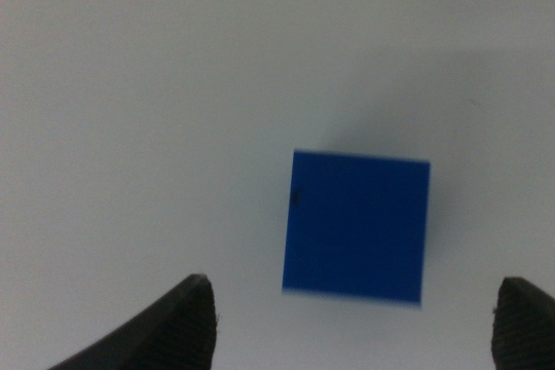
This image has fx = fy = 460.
**Question:** How much farther forward along the gripper's axis is the blue cube than the fingertips?
**Answer:** Roughly 5.4 cm ahead of the tips.

**Question:** What's the planar correction from the current tool axis to the blue cube?
**Answer:** Needs 0.4 cm right and 0.5 cm up to point at the blue cube.

